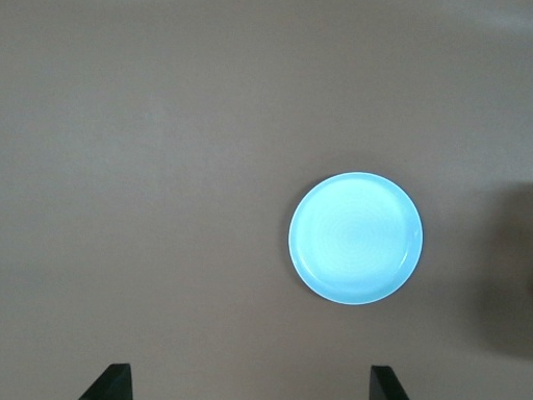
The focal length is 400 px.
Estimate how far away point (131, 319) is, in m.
0.598
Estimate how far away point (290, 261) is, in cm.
58.3
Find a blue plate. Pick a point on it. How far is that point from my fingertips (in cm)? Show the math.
Where the fingertips would meet: pixel (250, 388), depth ≈ 16.4 cm
Blue plate: pixel (354, 230), depth ≈ 57.1 cm
Forward = object depth - fingertip depth = 57.1 - 16.4 = 40.7 cm
Right of the fingertips ≈ 12.1 cm
Down from the fingertips ≈ -6.9 cm
Distance = sqrt(forward^2 + right^2 + down^2) = sqrt(40.7^2 + 12.1^2 + (-6.9)^2) = 43.0 cm
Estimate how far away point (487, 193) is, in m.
0.567
